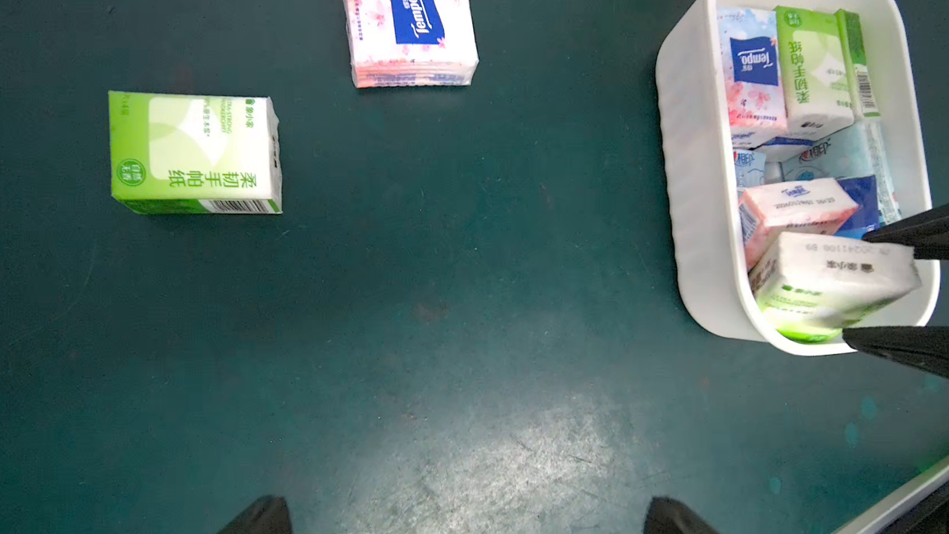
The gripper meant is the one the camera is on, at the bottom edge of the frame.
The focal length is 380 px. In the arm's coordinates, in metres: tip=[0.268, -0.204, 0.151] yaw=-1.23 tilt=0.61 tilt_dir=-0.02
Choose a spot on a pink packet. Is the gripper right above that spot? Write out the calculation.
Pink packet: pixel (410, 33)
Going straight down, the gripper lands at: (416, 421)
Error right in the picture ≈ -0.008 m
Error up in the picture ≈ 0.207 m
Picture right, in the arm's axes = (cos(yaw), sin(yaw)) = (cos(-1.23), sin(-1.23)) = (0.334, -0.942)
Picture up, in the arm's axes = (-sin(yaw), cos(yaw)) = (0.942, 0.334)
Move = error right · picture right + error up · picture up = -0.008 · (0.334, -0.942) + 0.207 · (0.942, 0.334) = (0.192, 0.077) m
Goal = tip + move = (0.268, -0.204) + (0.192, 0.077) = (0.460, -0.127) m
Distance to move = √(0.192² + 0.077²) = 0.207 m
Lined up (within 0.02 m)? 0.207 ≥ 0.02, so no
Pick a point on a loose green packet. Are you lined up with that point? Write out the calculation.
Loose green packet: pixel (193, 153)
Going straight down, the gripper lands at: (416, 421)
Error right in the picture ≈ -0.113 m
Error up in the picture ≈ 0.130 m
Picture right, in the arm's axes = (cos(yaw), sin(yaw)) = (cos(-1.23), sin(-1.23)) = (0.334, -0.942)
Picture up, in the arm's axes = (-sin(yaw), cos(yaw)) = (0.942, 0.334)
Move = error right · picture right + error up · picture up = -0.113 · (0.334, -0.942) + 0.130 · (0.942, 0.334) = (0.085, 0.150) m
Goal = tip + move = (0.268, -0.204) + (0.085, 0.150) = (0.353, -0.054) m
Distance to move = √(0.085² + 0.150²) = 0.172 m
Lined up (within 0.02 m)? 0.172 ≥ 0.02, so no
